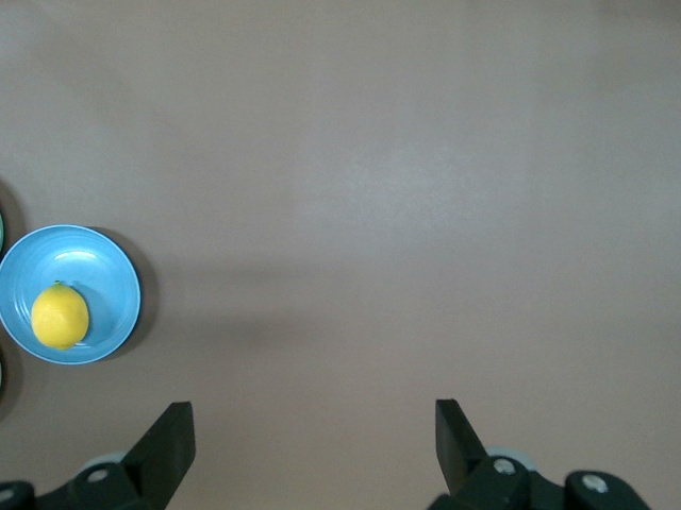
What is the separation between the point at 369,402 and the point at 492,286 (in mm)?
249

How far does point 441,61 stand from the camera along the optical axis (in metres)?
0.574

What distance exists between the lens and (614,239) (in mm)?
600

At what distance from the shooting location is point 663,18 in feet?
1.884

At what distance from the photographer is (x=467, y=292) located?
60.2 cm

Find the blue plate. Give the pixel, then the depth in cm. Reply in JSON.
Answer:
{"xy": [105, 268], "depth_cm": 57.9}

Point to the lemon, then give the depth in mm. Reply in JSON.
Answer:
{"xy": [60, 318], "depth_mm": 528}

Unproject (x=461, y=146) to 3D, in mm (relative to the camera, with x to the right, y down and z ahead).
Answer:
(168, -158, 584)

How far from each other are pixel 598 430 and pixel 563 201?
35.6cm

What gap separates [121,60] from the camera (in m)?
0.566

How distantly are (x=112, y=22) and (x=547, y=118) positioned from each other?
2.042ft

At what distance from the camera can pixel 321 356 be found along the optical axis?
60.6 centimetres

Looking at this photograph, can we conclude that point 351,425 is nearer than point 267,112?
No

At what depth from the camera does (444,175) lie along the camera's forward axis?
0.587 m

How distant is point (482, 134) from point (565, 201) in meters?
0.156

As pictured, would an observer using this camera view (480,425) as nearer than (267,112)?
No

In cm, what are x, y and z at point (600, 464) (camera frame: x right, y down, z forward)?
(39.7, 32.1, 62.8)

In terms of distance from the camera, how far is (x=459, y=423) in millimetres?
128
